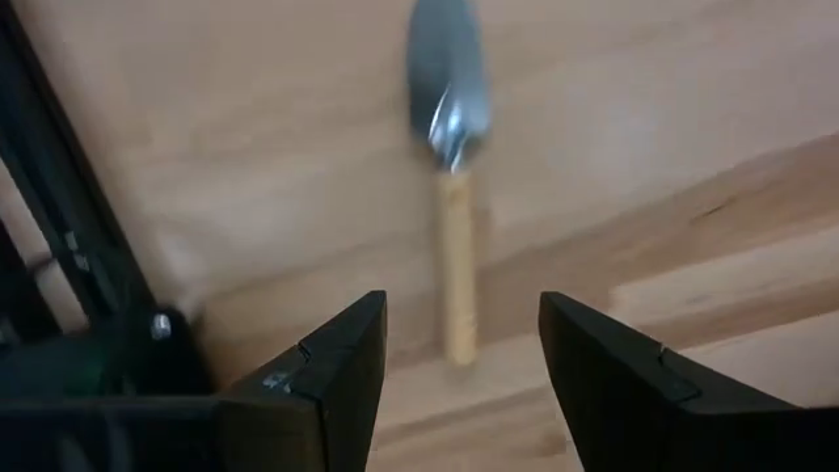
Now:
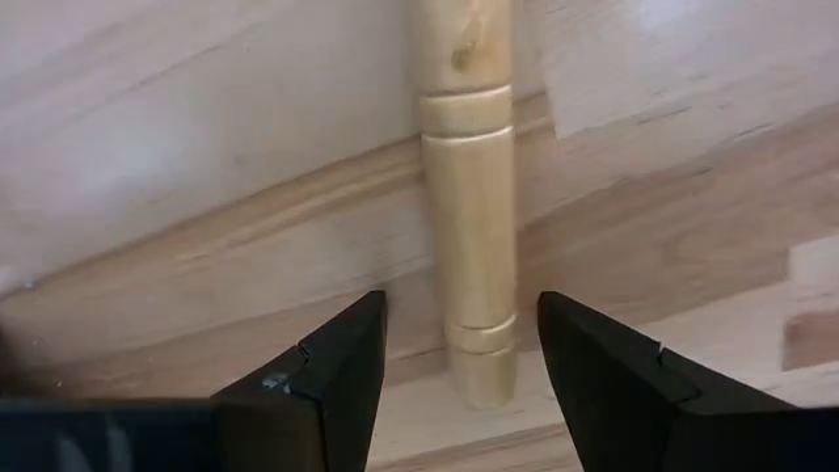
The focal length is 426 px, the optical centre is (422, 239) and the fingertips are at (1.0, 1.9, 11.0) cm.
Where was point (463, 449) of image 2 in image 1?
[451, 414]
